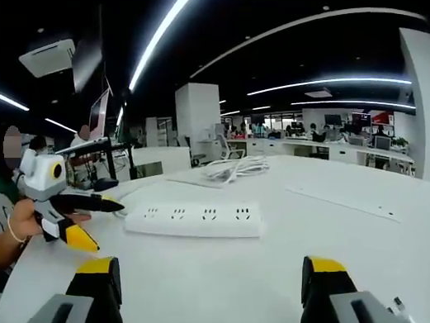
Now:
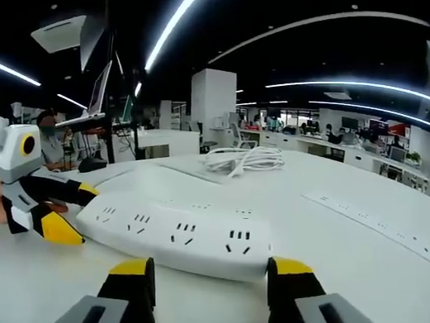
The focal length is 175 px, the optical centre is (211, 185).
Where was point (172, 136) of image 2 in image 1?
[164, 153]
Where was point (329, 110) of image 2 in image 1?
[312, 109]
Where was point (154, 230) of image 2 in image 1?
[190, 216]
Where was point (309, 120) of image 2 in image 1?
[293, 121]
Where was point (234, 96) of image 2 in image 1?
[218, 107]
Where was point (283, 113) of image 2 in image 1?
[267, 118]
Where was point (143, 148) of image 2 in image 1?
[136, 167]
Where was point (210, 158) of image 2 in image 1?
[209, 169]
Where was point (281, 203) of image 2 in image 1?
[269, 196]
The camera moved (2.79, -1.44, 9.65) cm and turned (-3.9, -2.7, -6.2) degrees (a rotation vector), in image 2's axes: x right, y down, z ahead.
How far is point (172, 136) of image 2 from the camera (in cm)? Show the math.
In image 1: (164, 153)
Lens distortion: small
Without the rotation = (164, 153) rotated by (3.9, 2.7, 6.2) degrees = (176, 136)
Disparity in x = 176 - 172 = 4 px, too small to triangulate
Estimated depth ≈ 198.3 cm
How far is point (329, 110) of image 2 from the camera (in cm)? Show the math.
In image 1: (312, 109)
Lens distortion: too large to triangulate
Estimated depth ≈ 410.7 cm
